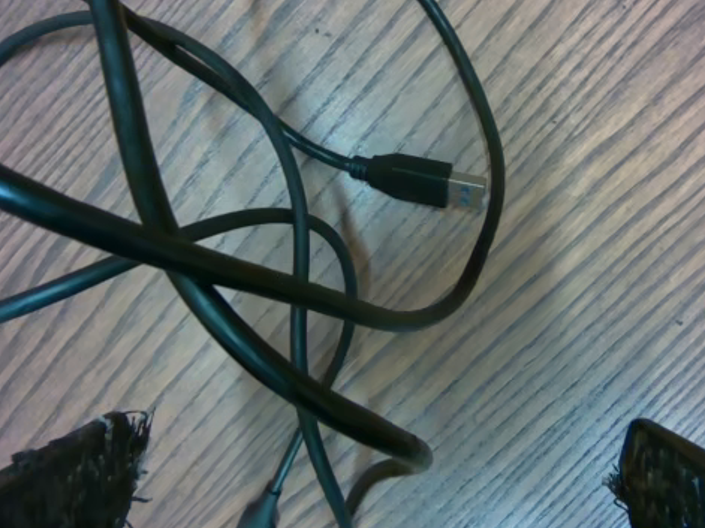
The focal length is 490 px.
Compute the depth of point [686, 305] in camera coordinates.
0.173 m
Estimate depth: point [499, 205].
0.173 m
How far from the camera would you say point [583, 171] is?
0.173 m
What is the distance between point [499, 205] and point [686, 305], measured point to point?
0.081 m
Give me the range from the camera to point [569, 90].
0.172 m
